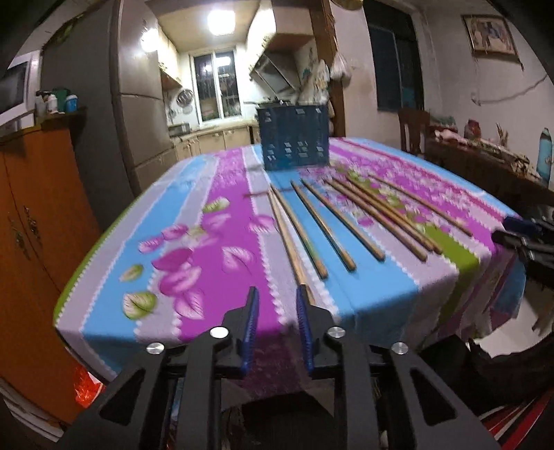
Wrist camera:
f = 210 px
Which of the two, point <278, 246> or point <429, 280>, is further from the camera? Point <278, 246> is the more distant one.
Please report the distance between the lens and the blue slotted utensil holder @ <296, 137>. 40.1 cm, roughly.
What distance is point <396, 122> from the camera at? It's about 159.7 cm away.
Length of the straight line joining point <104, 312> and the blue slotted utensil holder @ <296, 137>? I'd say 42.9 cm.
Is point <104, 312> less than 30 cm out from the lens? yes
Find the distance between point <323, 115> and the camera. Estimated at 38.0 cm.
